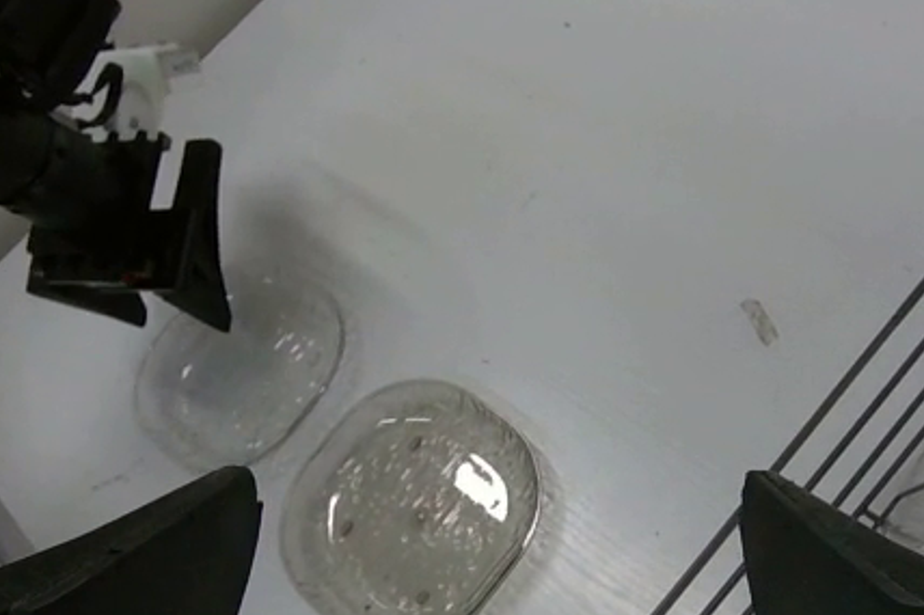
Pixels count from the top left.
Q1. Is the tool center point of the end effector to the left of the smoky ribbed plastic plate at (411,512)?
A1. no

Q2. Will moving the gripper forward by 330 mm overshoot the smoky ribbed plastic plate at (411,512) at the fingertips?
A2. yes

